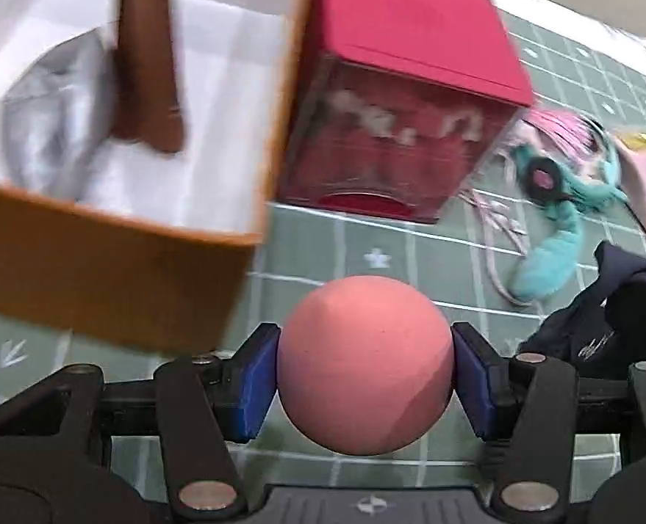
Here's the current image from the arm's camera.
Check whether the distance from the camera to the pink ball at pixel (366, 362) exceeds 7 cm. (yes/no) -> Yes
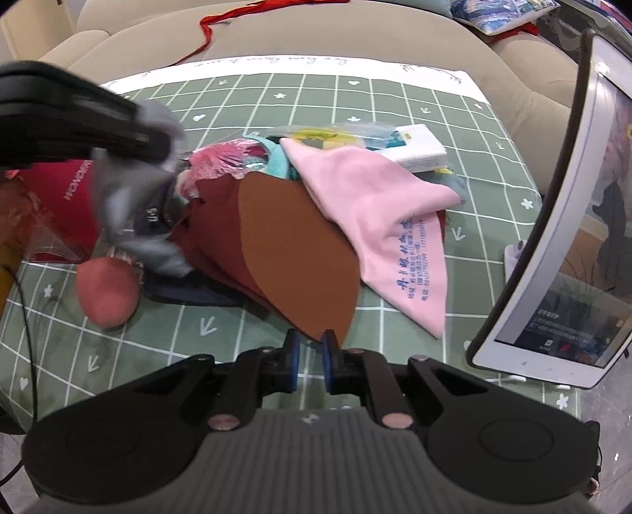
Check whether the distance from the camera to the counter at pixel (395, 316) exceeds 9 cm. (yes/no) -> Yes
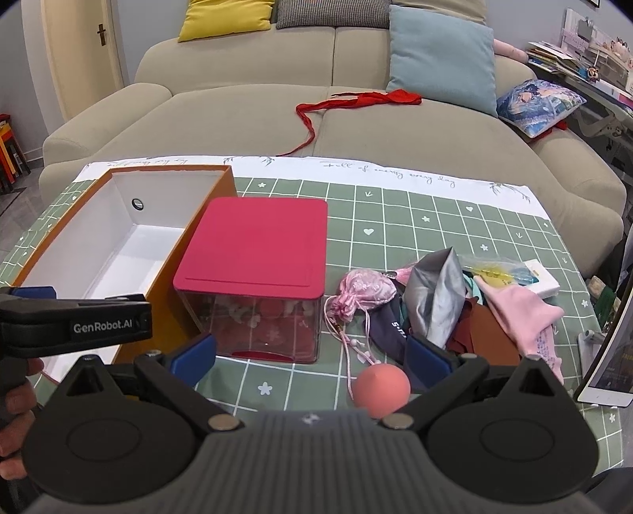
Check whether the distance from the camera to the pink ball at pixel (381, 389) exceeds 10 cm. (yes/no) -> Yes
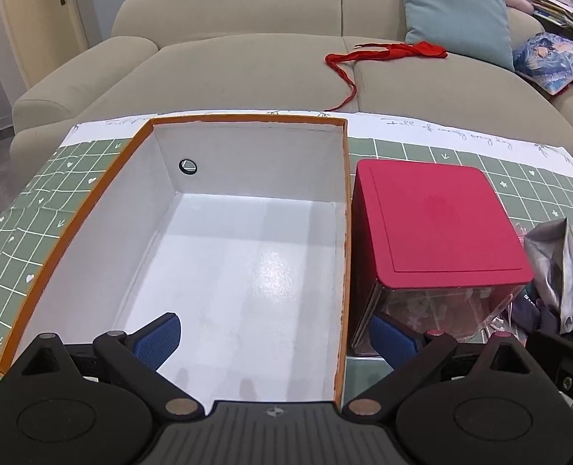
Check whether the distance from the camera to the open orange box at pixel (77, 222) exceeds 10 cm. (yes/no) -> Yes
